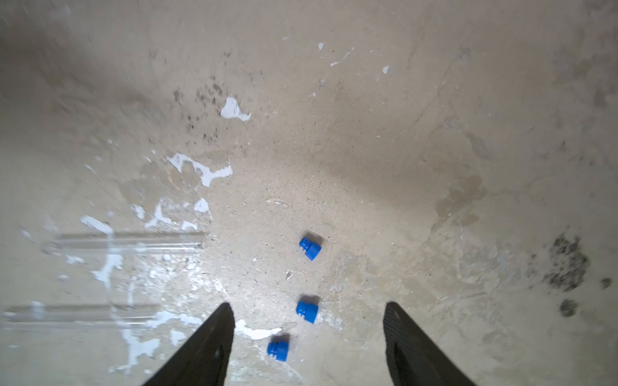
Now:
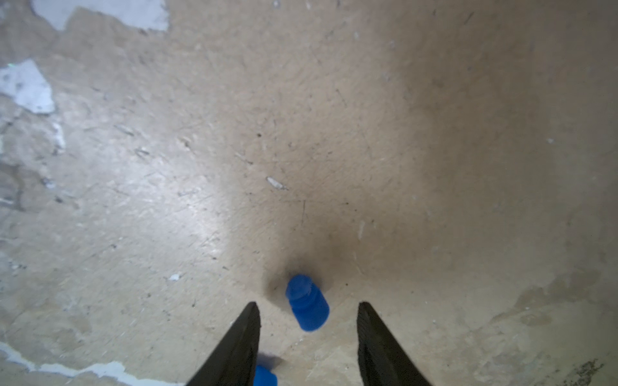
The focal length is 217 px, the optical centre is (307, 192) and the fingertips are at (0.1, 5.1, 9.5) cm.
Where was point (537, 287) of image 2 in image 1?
[442, 199]
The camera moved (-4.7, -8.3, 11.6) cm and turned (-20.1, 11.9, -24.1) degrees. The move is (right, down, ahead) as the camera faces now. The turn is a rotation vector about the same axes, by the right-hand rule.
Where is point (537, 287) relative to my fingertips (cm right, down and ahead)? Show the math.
Match in image 1: (442, 199)
Lens distortion: small
With the camera's turn undone = (442, 199) rotated by (20.1, -11.9, 24.1) degrees = (390, 168)
Parallax in x = 390 - 537 = -147 px
Pixels from centre = 390 - 307 = 83 px
Depth = (focal length · move right - pixels from centre · move ahead) / parallax = (217 · (-4.7) - 83 · 11.6) / (-147) = (-1019.9 - 962.8) / (-147) = -1982.7 / (-147) = 13.5 cm
Right of the camera ≈ 14.4 cm
Down from the camera ≈ 5.5 cm
Offset = (right, down, depth) - fingertips = (14.4, 5.5, 13.5) - (0.1, 5.1, 9.5) = (14.3, 0.4, 4.0) cm
Is that point where the fingertips would close? no
